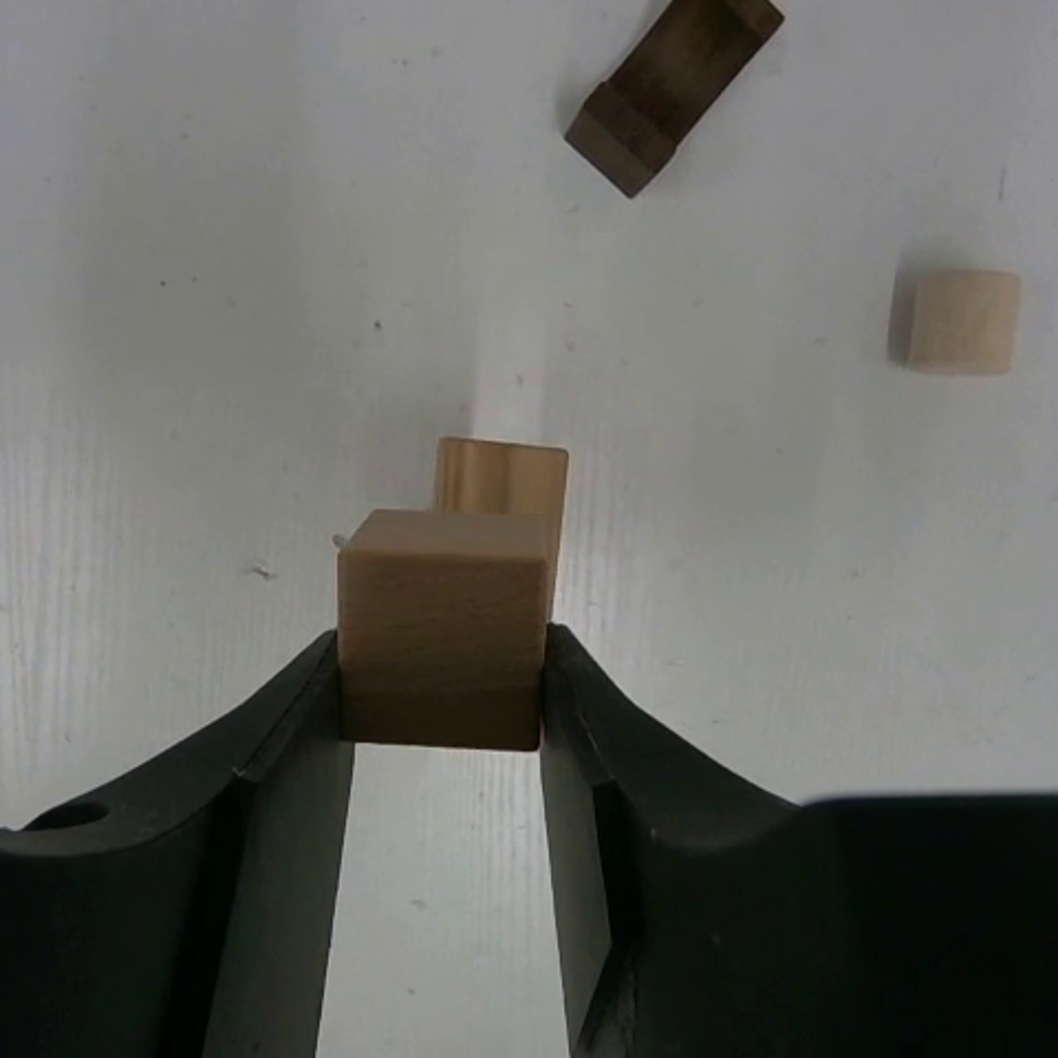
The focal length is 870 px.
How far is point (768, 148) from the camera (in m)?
0.283
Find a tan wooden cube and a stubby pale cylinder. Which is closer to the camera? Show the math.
Tan wooden cube: pixel (441, 594), depth ~ 13.0 cm
Stubby pale cylinder: pixel (966, 309), depth ~ 26.9 cm
Depths: 13.0 < 26.9
Closer to the camera: tan wooden cube
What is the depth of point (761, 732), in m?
0.307
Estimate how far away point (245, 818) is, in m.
0.078
